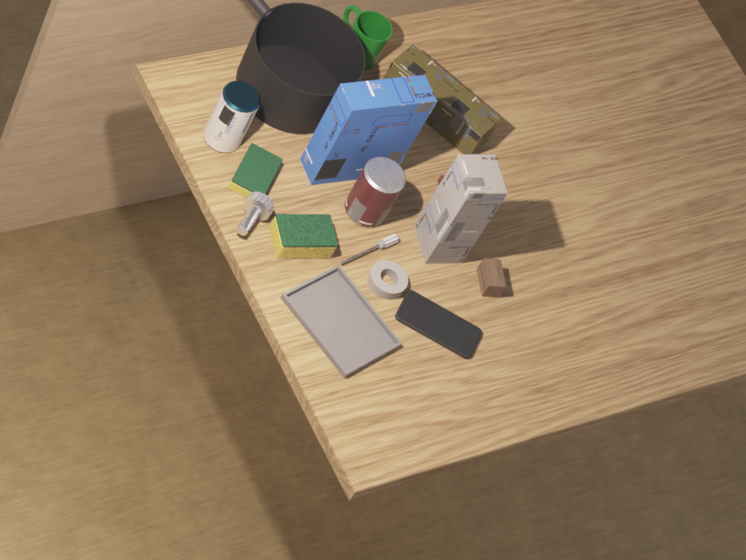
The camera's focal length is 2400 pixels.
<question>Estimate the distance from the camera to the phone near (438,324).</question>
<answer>around 399 centimetres</answer>
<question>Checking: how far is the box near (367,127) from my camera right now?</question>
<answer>around 397 centimetres</answer>
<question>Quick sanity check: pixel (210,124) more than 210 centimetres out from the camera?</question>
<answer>yep</answer>
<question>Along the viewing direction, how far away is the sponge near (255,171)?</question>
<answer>around 401 centimetres</answer>
